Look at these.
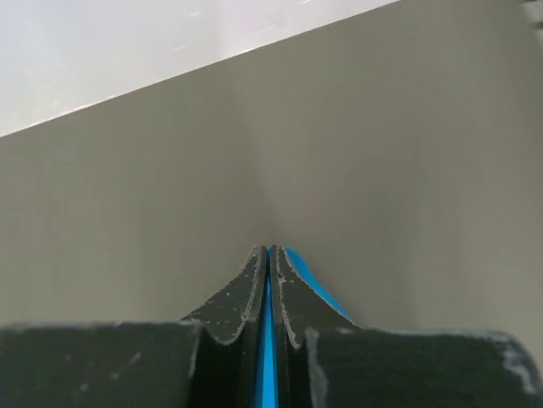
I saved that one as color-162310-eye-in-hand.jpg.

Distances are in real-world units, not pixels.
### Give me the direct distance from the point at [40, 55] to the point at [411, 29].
approx. 0.309 metres

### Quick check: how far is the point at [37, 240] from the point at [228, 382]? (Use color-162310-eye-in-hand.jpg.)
approx. 0.366 metres

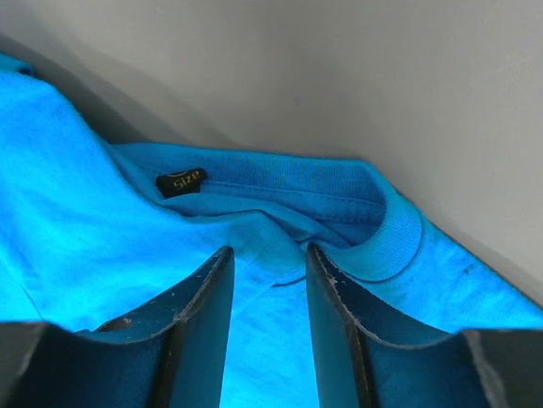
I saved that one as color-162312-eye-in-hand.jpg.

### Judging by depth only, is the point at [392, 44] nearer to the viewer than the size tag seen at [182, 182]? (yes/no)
yes

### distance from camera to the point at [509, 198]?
approx. 0.115 metres

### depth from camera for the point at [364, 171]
approx. 0.124 metres

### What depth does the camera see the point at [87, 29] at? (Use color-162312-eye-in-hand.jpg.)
approx. 0.135 metres

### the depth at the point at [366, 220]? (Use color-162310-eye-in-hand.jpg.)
approx. 0.300 metres

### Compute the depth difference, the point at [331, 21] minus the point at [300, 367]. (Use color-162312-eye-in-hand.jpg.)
approx. -0.082 metres

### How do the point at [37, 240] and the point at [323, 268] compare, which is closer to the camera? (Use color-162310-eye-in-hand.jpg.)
the point at [323, 268]

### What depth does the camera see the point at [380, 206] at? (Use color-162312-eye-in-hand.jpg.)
approx. 0.129 metres

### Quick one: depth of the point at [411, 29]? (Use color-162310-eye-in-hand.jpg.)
approx. 0.322 metres

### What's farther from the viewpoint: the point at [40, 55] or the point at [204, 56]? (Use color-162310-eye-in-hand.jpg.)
the point at [204, 56]

